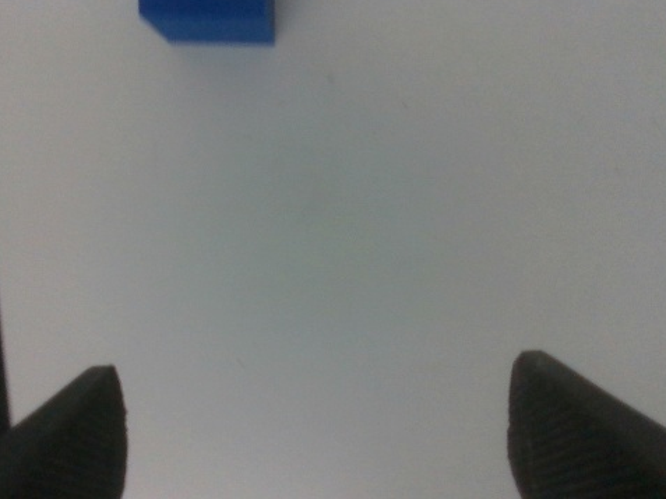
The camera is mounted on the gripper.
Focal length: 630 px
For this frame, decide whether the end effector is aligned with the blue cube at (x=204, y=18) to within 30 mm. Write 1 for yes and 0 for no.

0

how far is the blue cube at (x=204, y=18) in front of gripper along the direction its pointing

15.6 cm.

